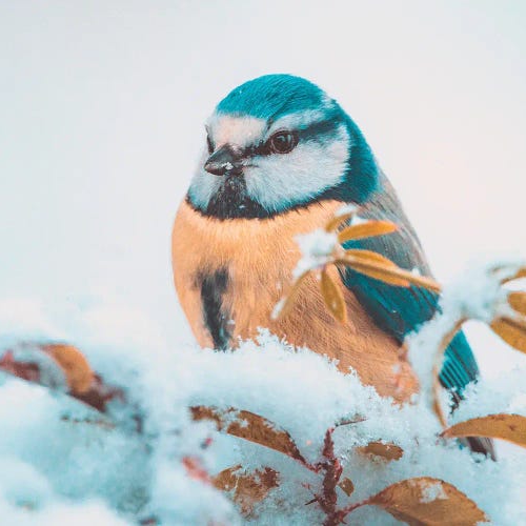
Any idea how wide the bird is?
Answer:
0.047 m.
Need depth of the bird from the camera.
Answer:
0.203 m.
